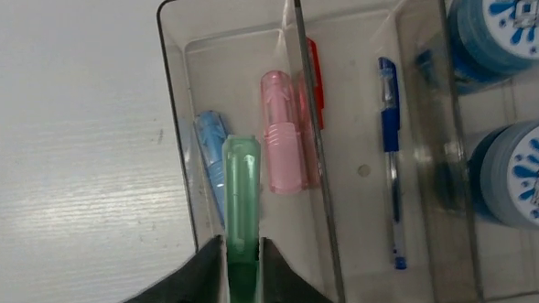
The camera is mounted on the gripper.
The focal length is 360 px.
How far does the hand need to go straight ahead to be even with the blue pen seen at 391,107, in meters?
0.129 m.

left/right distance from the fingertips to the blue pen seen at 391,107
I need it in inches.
3.9 in right.

